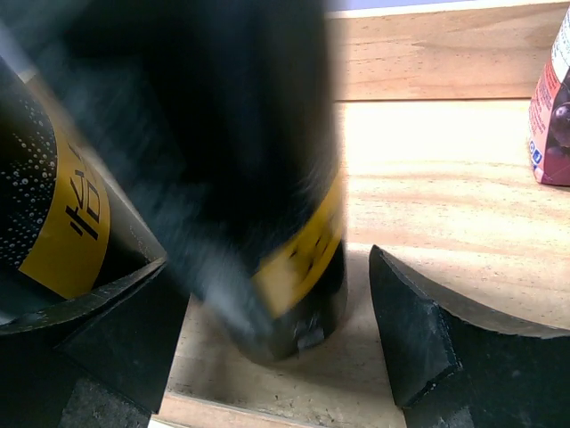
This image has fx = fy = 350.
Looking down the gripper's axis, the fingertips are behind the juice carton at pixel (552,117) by 2 in.
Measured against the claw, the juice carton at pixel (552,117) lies right.
